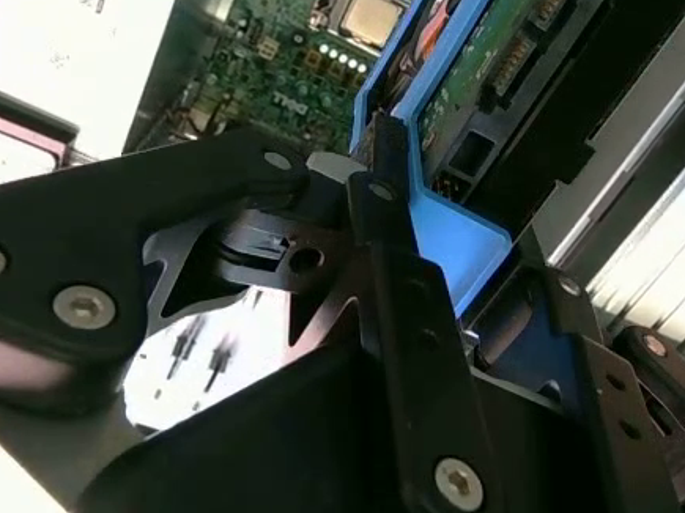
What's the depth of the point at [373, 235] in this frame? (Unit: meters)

Depth: 0.101 m.

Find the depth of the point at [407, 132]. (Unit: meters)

About 0.147 m from the camera.

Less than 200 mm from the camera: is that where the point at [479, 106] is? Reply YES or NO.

YES

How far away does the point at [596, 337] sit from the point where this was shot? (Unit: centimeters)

Its depth is about 10.8 cm.

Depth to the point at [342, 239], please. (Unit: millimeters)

I'd say 107 mm.

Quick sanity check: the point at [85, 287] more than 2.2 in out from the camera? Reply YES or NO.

YES

